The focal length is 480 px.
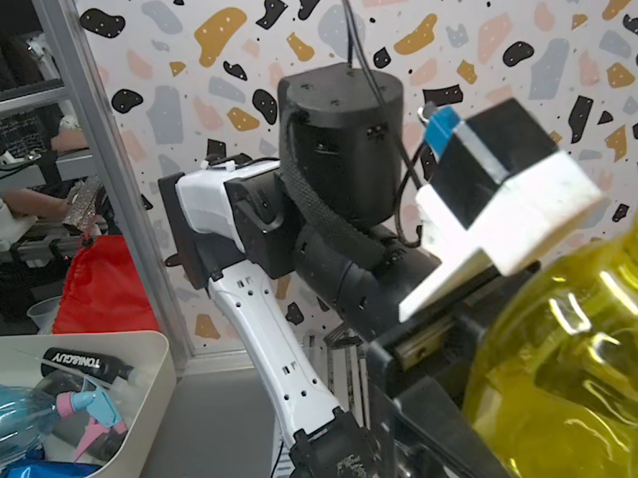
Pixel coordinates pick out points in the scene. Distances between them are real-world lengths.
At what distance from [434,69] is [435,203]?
20.04 inches

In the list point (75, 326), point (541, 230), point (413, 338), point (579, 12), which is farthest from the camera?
point (75, 326)

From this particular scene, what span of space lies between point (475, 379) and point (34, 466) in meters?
0.622

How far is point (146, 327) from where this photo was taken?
798 millimetres

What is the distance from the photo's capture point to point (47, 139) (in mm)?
759

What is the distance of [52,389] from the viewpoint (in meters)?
0.652

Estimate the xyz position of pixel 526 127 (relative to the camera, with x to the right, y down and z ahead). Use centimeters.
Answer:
(7.0, -3.4, 16.6)

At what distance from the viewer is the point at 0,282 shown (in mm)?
1258

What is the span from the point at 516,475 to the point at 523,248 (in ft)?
0.255

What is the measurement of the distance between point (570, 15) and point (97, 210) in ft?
2.418

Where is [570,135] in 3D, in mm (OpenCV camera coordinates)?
(353, -131, 680)

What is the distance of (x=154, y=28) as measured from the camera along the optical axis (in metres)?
0.618

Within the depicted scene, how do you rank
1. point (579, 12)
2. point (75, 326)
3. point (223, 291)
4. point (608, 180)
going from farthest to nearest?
point (75, 326) → point (608, 180) → point (579, 12) → point (223, 291)

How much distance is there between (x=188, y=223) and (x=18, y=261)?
0.938 meters

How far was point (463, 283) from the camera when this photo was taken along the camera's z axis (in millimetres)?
195

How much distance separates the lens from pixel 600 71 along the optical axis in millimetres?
644

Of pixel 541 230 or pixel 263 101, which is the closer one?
pixel 541 230

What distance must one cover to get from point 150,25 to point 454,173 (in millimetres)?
546

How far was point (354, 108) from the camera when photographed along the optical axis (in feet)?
0.795

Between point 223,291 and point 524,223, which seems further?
point 223,291

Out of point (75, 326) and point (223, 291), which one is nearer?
point (223, 291)

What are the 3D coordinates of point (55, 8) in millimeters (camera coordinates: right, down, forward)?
(-284, -227, 582)

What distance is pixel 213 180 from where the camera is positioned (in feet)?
1.315
